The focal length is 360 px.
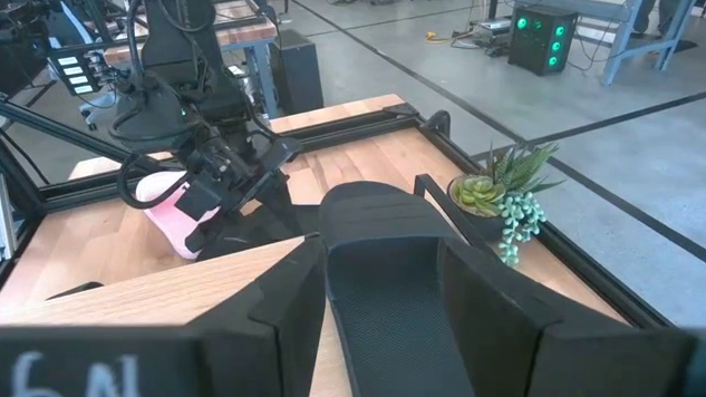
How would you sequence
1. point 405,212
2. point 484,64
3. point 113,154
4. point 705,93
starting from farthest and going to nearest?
point 484,64 > point 705,93 > point 113,154 > point 405,212

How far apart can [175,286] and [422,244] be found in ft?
0.649

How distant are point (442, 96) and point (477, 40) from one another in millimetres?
1297

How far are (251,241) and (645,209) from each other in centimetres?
189.9

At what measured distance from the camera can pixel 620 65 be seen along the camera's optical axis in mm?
2924

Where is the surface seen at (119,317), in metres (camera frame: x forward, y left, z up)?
(0.266, 0.174, -0.089)

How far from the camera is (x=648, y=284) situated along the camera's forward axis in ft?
4.310

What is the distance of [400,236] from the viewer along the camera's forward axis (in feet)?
0.730

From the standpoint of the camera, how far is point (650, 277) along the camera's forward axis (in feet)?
4.391

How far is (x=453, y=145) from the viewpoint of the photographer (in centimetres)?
65.9

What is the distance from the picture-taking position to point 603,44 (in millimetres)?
2709

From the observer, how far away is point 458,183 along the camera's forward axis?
0.474 meters

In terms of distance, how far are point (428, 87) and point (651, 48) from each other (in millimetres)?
1652

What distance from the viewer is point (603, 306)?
396 millimetres

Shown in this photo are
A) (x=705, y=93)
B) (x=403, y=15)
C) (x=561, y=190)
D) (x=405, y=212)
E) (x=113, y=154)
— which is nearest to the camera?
(x=405, y=212)

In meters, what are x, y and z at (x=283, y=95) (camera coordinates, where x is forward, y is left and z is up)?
(2.686, 0.521, 0.781)

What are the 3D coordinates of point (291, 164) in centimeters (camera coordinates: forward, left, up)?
(69.3, 11.9, 6.6)

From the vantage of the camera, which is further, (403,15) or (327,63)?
(403,15)

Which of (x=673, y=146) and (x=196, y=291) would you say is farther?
(x=673, y=146)

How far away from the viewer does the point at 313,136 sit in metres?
0.755

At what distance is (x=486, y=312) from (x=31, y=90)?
15.506 ft

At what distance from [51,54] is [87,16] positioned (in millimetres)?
293

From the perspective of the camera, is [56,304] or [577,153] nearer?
[56,304]
